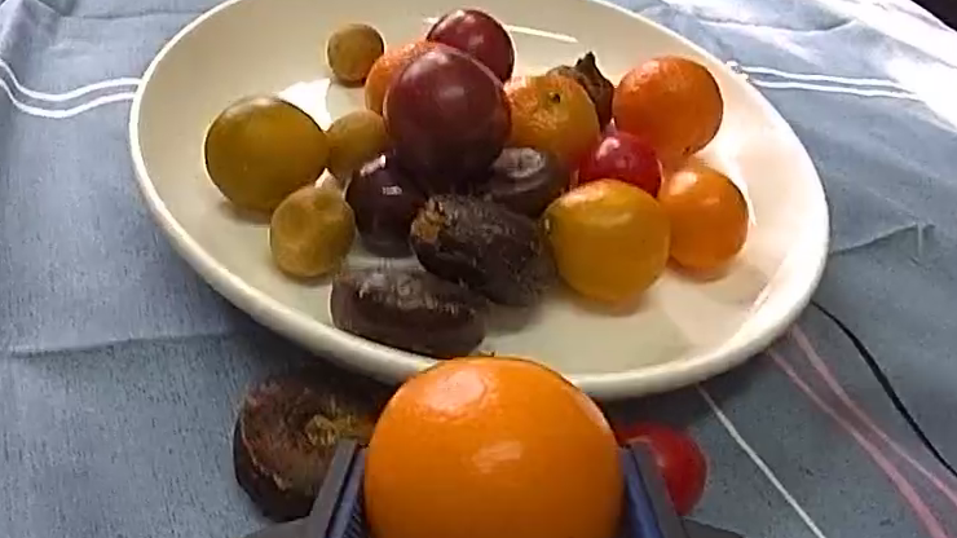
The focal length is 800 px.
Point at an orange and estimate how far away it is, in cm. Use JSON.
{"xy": [495, 467], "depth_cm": 9.8}
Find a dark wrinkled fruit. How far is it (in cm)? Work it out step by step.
Position in the image: (467, 239)
Opposite edges: (417, 216), (555, 280)
Size in the image = √((555 - 417)² + (280 - 216)²) = 152 px
True size ≈ 4.5 cm
Distance = focal length × true size / size in the image = 800 × 4.5 / 152 = 23.7 cm
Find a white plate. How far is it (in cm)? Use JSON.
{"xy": [265, 40], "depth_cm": 31.8}
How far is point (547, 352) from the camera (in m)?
0.239
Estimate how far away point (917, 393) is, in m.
0.258
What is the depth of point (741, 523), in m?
0.210
